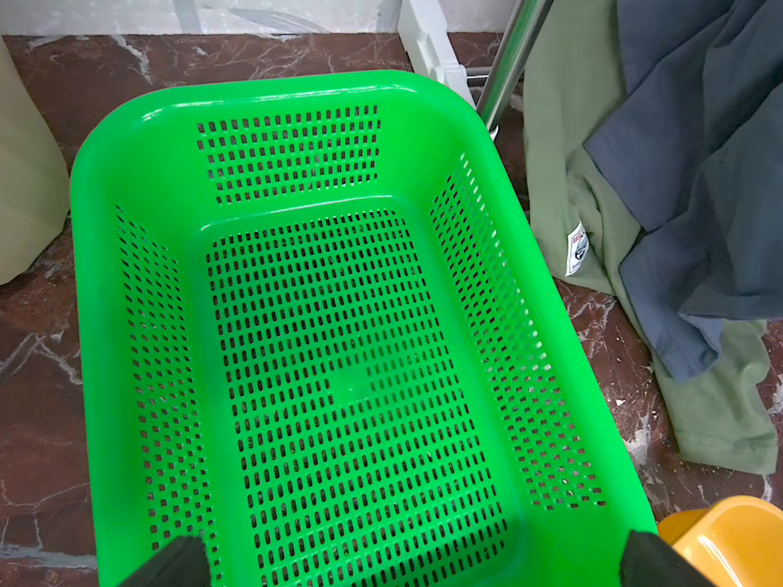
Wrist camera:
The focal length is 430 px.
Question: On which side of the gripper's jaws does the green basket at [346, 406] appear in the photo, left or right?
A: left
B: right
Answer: A

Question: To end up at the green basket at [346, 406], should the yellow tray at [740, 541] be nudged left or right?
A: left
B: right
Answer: A

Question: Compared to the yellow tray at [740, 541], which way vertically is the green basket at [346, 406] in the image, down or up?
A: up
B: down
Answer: A

